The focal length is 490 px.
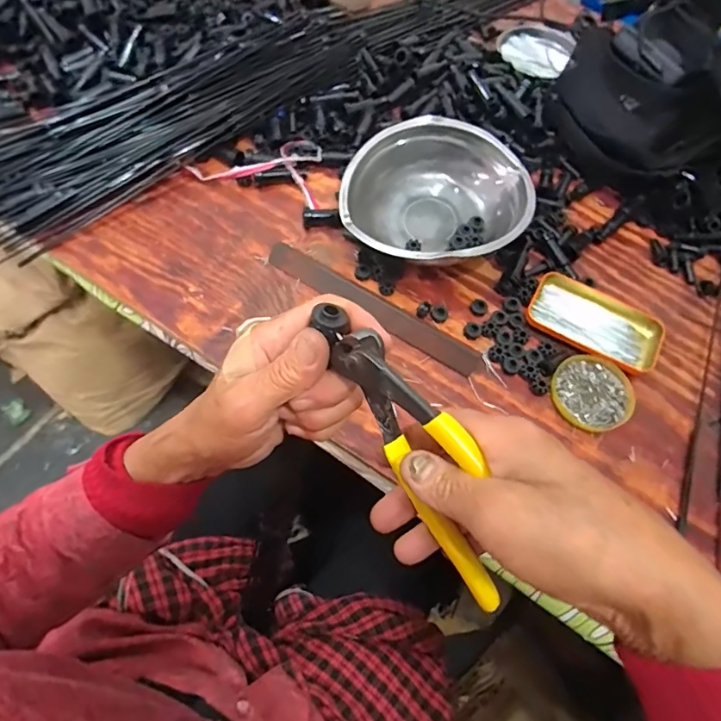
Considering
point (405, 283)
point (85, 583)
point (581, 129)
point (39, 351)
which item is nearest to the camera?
point (85, 583)

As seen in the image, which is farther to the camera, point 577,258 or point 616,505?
point 577,258

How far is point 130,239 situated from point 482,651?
1061 mm

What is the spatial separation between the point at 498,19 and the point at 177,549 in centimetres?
97.0

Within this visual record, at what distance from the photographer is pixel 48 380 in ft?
3.719

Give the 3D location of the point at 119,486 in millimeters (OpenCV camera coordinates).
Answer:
(-145, 76, 298)

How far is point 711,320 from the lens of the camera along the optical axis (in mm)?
581

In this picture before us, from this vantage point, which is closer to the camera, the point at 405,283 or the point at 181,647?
the point at 181,647

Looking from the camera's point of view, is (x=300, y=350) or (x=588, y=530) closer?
(x=588, y=530)

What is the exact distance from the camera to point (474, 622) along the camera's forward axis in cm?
109.1

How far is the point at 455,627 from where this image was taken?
1.086 meters

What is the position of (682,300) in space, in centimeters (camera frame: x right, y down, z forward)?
(39.5, -7.4, 59.8)

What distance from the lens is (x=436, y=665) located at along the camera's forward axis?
538mm

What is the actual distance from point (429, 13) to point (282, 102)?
37.2 centimetres

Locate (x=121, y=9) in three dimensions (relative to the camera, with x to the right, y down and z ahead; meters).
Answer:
(-0.352, -0.516, 0.730)

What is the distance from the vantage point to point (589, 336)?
1.823ft

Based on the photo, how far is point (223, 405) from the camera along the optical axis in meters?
0.253

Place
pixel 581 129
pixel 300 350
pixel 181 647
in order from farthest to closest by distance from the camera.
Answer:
pixel 581 129
pixel 181 647
pixel 300 350

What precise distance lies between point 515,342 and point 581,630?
0.286 metres

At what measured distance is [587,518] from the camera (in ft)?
0.596

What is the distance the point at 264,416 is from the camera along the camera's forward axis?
10.16 inches

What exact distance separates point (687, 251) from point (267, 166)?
547mm

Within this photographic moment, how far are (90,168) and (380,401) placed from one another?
55.1 centimetres
